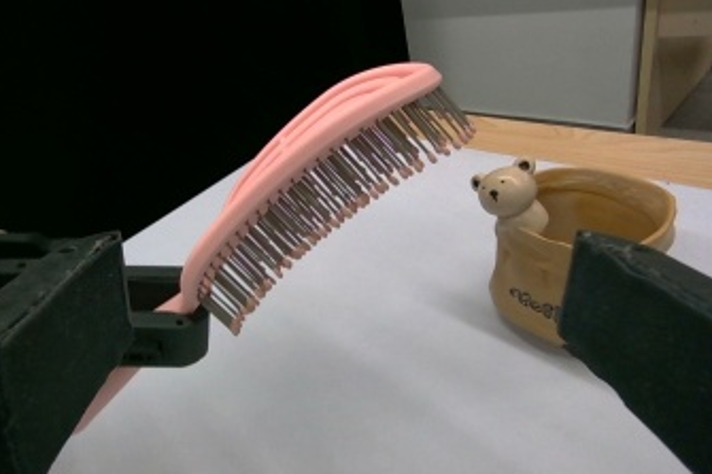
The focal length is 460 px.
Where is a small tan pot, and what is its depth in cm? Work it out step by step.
Position in the image: (600, 202)
Opposite edges: (496, 305), (637, 179)
Size in the image = sqrt((637 - 496)**2 + (305 - 179)**2) = 189 px
True size ~ 9.6 cm
Distance from the camera = focal length * true size / size in the image = 460 * 9.6 / 189 = 23.4 cm
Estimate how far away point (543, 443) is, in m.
0.218
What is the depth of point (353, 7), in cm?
145.4
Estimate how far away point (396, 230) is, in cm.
38.2
